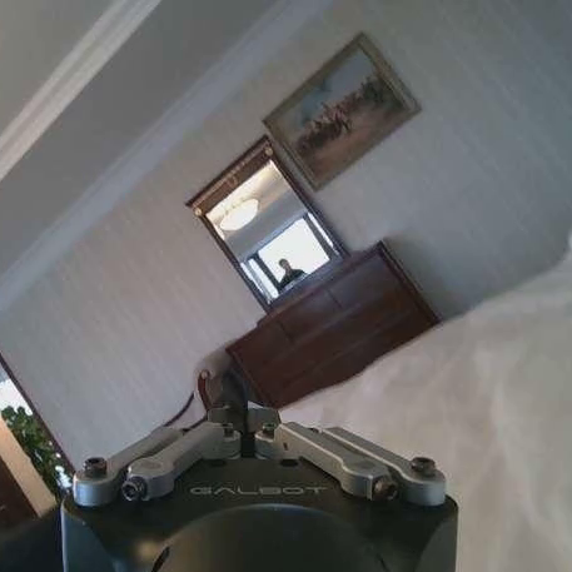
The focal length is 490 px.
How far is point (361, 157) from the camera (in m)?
3.140
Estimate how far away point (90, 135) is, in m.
3.094
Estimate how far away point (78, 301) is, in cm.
409.0
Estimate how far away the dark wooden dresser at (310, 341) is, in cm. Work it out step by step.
True size ≈ 113.6 cm
Edge pixels: (250, 381), (409, 279)
Size in pixels = √((409 − 250)² + (381 − 279)²) = 189 px
Distance = focal length × true size / size in pixels = 490 × 113.6 / 189 = 294.5 cm
